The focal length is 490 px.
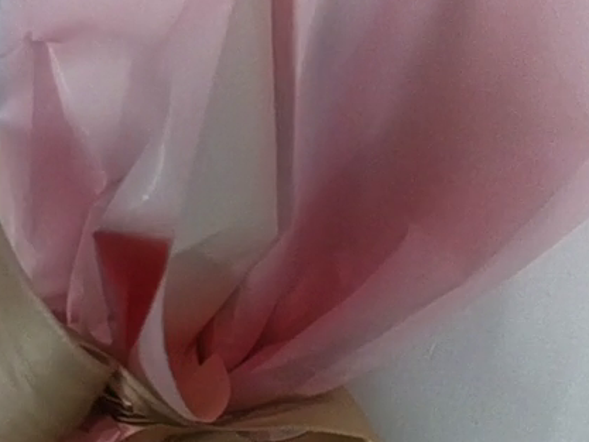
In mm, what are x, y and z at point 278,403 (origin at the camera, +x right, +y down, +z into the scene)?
(-3, 37, 94)

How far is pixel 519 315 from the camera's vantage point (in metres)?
0.132

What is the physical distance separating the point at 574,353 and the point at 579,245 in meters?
0.032

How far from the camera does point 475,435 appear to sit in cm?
12.8

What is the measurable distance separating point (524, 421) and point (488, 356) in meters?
0.024

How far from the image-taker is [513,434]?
126mm

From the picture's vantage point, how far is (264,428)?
90 millimetres

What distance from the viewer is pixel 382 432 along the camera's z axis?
134 mm

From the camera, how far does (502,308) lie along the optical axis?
0.133 m

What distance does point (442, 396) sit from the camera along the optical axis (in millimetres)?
132

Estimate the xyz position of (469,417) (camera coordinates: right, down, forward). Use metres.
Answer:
(0.053, 0.056, 0.130)

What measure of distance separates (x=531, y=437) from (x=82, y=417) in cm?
12.3

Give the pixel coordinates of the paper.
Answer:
(421, 110)

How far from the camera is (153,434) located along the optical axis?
87 millimetres
